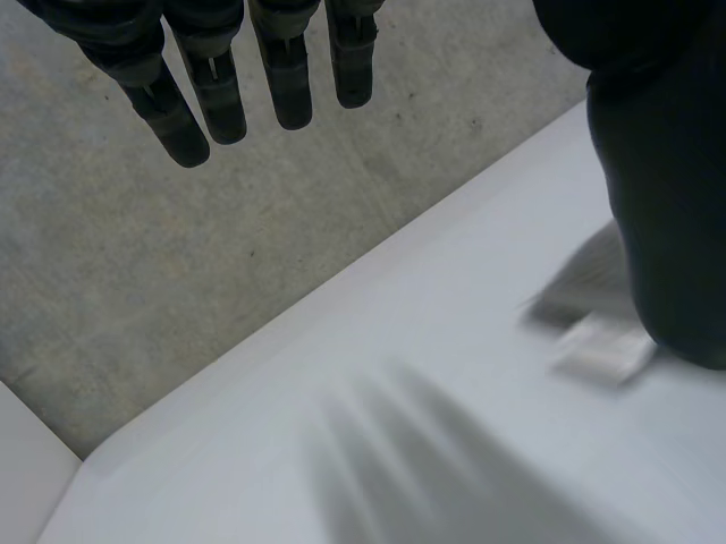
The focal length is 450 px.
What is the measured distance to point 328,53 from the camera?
0.658m

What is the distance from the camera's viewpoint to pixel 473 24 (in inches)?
28.36

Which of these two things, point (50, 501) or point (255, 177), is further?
point (255, 177)

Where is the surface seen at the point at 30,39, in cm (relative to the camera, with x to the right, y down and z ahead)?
(-41.4, -29.4, 54.8)

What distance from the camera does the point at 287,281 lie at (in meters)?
0.683

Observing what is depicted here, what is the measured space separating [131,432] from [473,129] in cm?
69.0

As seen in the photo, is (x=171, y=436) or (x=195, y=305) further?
(x=195, y=305)

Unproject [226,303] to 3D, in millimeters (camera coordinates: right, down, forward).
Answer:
(-204, 41, 660)

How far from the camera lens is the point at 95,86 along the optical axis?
57.5cm

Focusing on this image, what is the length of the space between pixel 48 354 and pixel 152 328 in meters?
0.135

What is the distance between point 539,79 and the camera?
0.769 m

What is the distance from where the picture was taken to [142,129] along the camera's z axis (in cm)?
59.8

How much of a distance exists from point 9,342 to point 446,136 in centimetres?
69.8

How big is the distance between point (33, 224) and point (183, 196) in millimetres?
189

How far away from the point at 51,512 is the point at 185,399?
0.179 m

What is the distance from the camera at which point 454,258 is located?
1.561 ft

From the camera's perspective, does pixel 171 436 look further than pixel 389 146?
No

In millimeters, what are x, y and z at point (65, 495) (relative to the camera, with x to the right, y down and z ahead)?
(-358, 264, 528)

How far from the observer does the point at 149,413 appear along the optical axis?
623mm

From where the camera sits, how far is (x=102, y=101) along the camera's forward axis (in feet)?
1.901

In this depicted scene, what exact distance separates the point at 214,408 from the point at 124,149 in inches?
14.57
